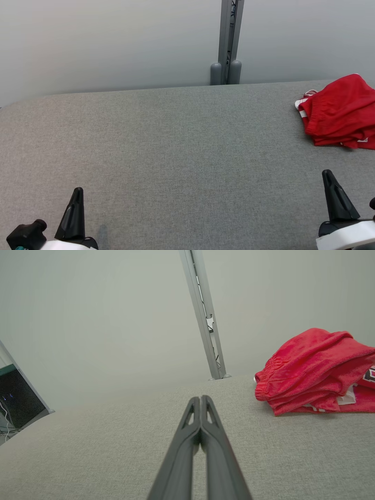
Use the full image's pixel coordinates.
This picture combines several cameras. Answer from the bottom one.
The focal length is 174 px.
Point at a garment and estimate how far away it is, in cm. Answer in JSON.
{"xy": [321, 377], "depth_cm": 23.1}
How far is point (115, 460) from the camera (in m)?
0.281
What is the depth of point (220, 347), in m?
0.733
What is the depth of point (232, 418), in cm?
29.9
